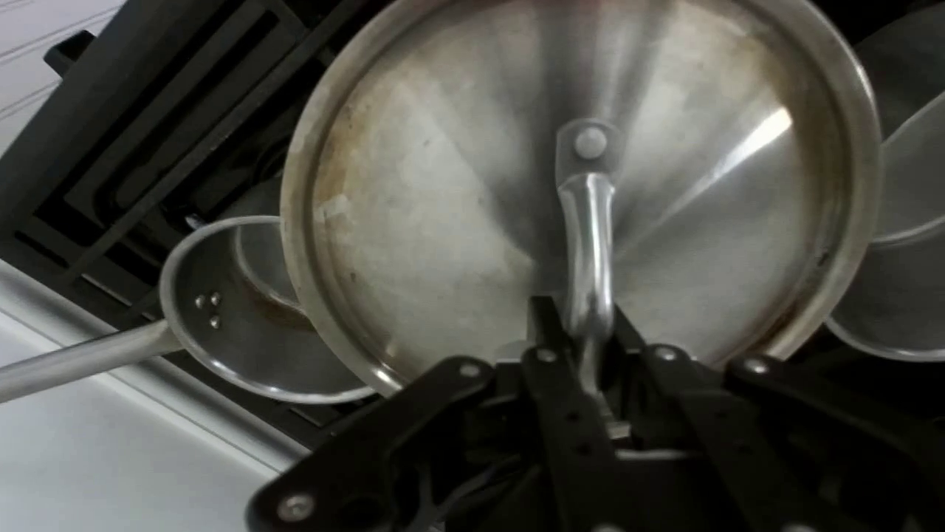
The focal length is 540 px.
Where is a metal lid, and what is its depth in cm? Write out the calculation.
Location: (723, 80)
Edges: (282, 196), (877, 196)
Size in the image = 877 - 282 = 595 px
Actual size ≈ 18.5 cm
Distance from the camera = focal length · actual size / size in the image = 540 · 18.5 / 595 = 16.8 cm
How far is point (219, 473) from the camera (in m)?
0.573
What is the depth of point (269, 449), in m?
0.600
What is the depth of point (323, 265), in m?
0.186
